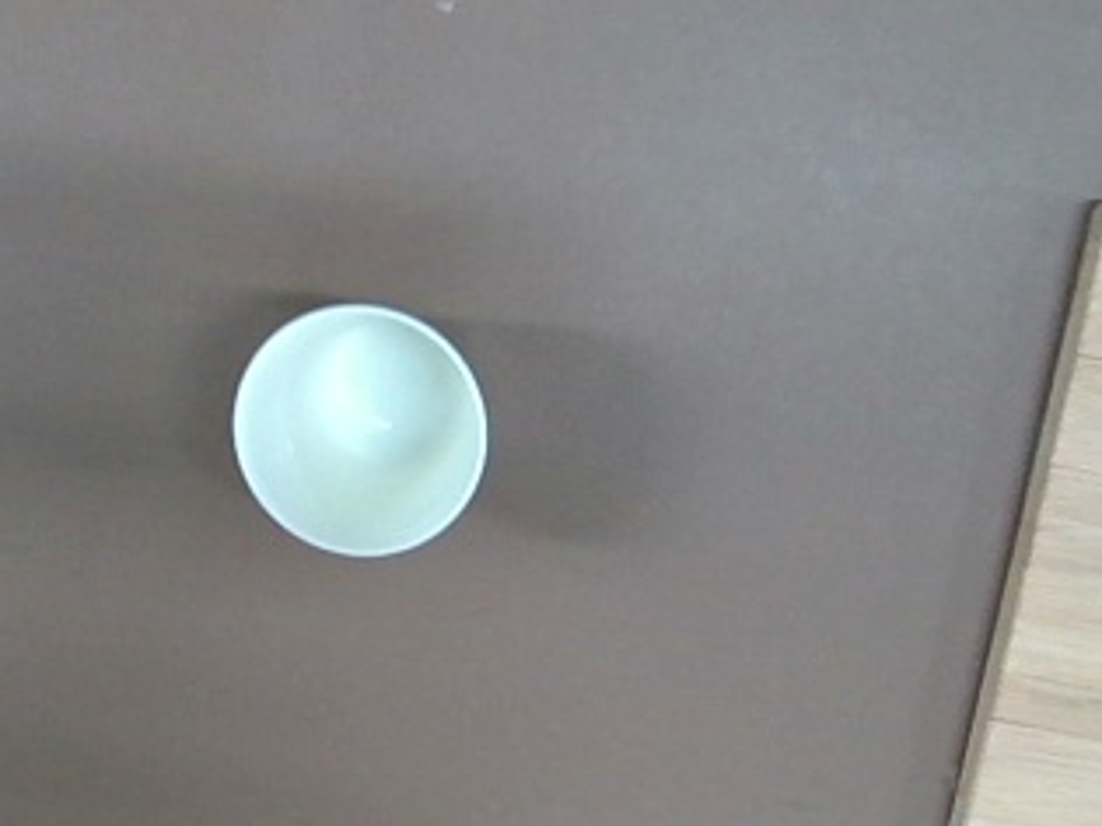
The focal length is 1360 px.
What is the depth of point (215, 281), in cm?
48.3
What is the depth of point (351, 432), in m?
0.476
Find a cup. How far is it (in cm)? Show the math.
Pixel: (358, 421)
Endpoints: (232, 430), (484, 430)
Size in pixels = 484 - 232 = 252 px
Physical size ~ 8.1 cm
Depth = focal length * physical size / size in pixels = 1360 * 8.1 / 252 = 43.7 cm
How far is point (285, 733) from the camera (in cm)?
51.1
